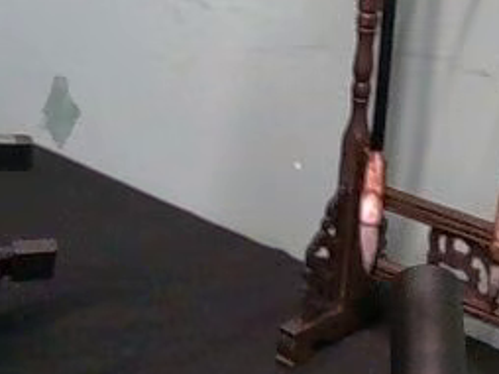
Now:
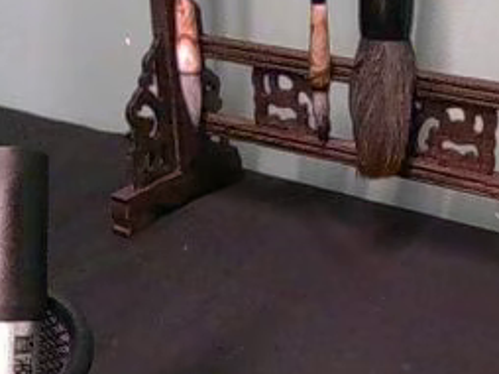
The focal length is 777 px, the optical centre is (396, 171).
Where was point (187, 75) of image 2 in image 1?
[367, 226]
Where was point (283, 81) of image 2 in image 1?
[460, 245]
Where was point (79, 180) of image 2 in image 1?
[241, 296]
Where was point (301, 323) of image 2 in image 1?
out of view
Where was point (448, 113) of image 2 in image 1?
out of view
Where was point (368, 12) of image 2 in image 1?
out of view
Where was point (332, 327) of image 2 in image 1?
out of view
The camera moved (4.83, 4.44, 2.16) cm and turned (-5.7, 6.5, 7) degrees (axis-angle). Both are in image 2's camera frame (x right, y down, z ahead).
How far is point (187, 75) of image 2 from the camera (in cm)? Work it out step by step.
Same point in image 1: (367, 226)
Lens distortion: small
Without the rotation = (367, 226) rotated by (5.7, -6.5, -7) degrees = (281, 157)
Shift in x = 281 - 187 = 94 px
Pixels from centre = 281 - 396 = -115 px
Depth = (focal length * move right - pixels from centre * move ahead) / shift = (777 * 4.83 - (-115) * 2.16) / 94 = (3752.91 - (-248.4)) / 94 = 4001.31 / 94 = 42.6 cm
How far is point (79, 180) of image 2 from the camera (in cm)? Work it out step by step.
Same point in image 1: (241, 296)
Lens distortion: small
Without the rotation = (241, 296) rotated by (5.7, -6.5, -7) degrees = (162, 244)
Shift in x = 162 - 79 = 83 px
Pixels from centre = 162 - 396 = -234 px
Depth = (focal length * move right - pixels from centre * move ahead) / shift = (777 * 4.83 - (-234) * 2.16) / 83 = (3752.91 - (-505.44)) / 83 = 4258.35 / 83 = 51.3 cm
